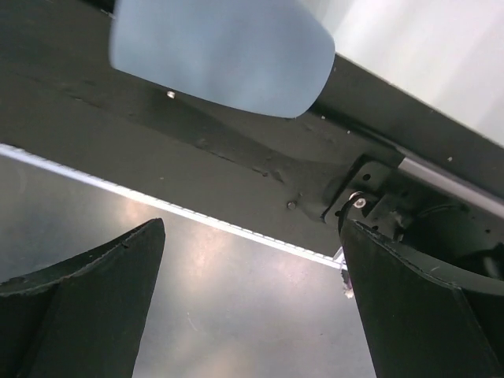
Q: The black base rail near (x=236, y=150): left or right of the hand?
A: left
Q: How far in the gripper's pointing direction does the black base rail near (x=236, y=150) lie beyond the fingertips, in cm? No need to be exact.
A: about 9 cm
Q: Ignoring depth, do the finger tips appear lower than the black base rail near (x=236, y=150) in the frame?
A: yes
